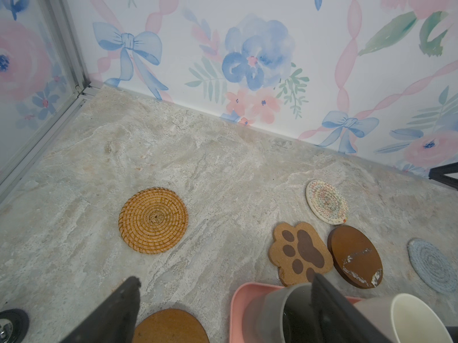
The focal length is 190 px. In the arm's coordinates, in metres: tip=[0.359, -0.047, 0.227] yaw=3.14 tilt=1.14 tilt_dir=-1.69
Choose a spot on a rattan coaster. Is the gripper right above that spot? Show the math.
Rattan coaster: at (153, 222)
Going straight down, the gripper lands at: (183, 313)
Offset right in the picture: about -0.062 m
Offset up in the picture: about 0.112 m
Picture right, in the arm's axes = (cos(yaw), sin(yaw)) = (cos(3.14), sin(3.14)) = (-1.000, 0.002)
Picture up, in the arm's axes = (-sin(yaw), cos(yaw)) = (-0.002, -1.000)
Move = offset right * picture right + offset up * picture up = -0.062 * (-1.000, 0.002) + 0.112 * (-0.002, -1.000) = (0.062, -0.112) m
Target = tip + move = (0.359, -0.047) + (0.062, -0.112) = (0.421, -0.159) m
Length of the move = sqrt(0.062^2 + (-0.112)^2) = 0.128 m
Lined up (within 0.02 m)? 0.128 >= 0.02, so no
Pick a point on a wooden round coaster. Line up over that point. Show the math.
Wooden round coaster: at (357, 260)
Going straight down, the gripper lands at: (183, 313)
Offset right in the picture: about 0.308 m
Offset up in the picture: about 0.078 m
Picture right, in the arm's axes = (cos(yaw), sin(yaw)) = (cos(3.14), sin(3.14)) = (-1.000, 0.002)
Picture up, in the arm's axes = (-sin(yaw), cos(yaw)) = (-0.002, -1.000)
Move = offset right * picture right + offset up * picture up = 0.308 * (-1.000, 0.002) + 0.078 * (-0.002, -1.000) = (-0.308, -0.077) m
Target = tip + move = (0.359, -0.047) + (-0.308, -0.077) = (0.051, -0.124) m
Length of the move = sqrt((-0.308)^2 + (-0.077)^2) = 0.317 m
Lined up before moving (within 0.02 m)? 0.317 >= 0.02, so no
